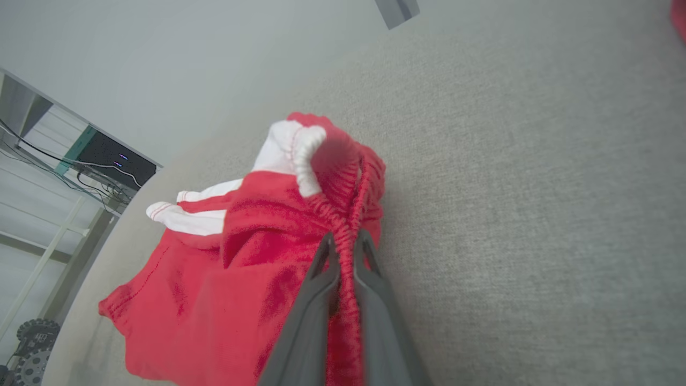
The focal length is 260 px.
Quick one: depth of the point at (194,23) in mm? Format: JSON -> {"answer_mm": 568}
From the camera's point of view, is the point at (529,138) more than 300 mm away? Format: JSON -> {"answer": false}
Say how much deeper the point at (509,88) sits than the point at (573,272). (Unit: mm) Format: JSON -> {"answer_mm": 52}
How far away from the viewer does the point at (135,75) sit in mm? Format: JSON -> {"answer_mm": 698}
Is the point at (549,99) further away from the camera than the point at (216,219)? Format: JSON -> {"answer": false}
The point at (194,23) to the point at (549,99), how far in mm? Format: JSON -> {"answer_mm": 716}
